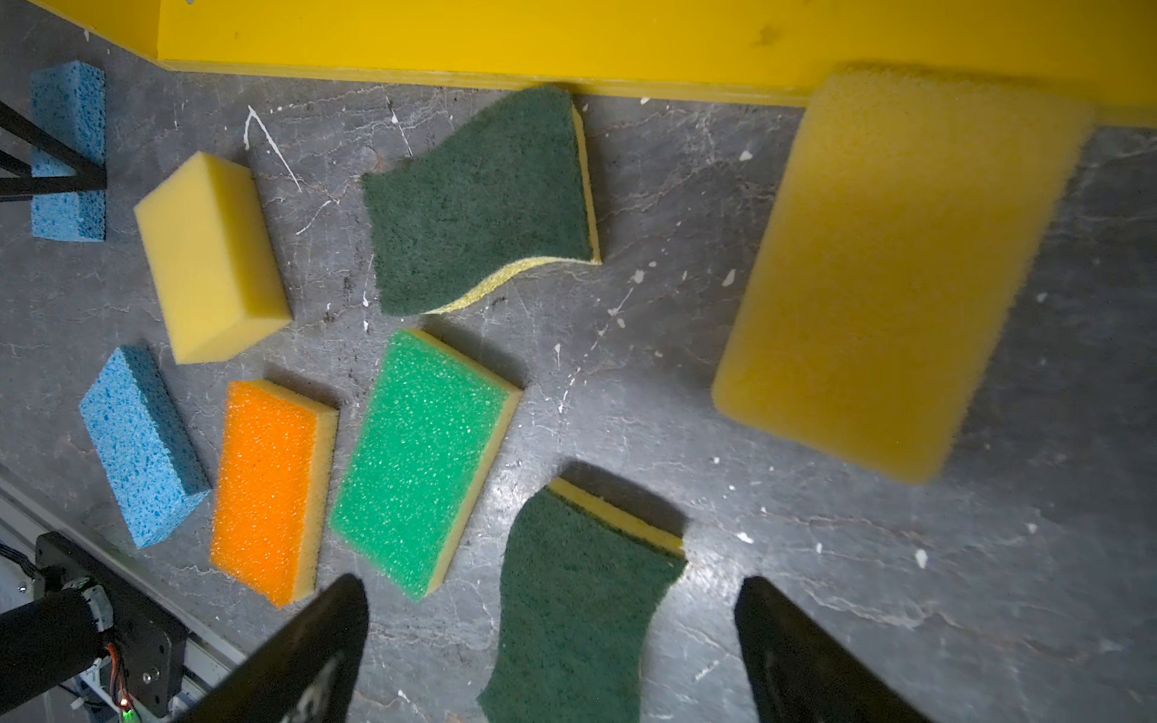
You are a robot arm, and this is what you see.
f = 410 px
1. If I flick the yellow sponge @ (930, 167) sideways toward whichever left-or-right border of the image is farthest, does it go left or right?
left
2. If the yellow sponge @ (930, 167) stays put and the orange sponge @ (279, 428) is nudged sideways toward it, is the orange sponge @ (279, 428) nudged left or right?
right
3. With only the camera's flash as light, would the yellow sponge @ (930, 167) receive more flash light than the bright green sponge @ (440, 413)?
yes
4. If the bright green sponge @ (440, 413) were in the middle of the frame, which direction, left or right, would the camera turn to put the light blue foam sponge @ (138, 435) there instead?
left
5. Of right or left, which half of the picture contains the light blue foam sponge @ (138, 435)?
left
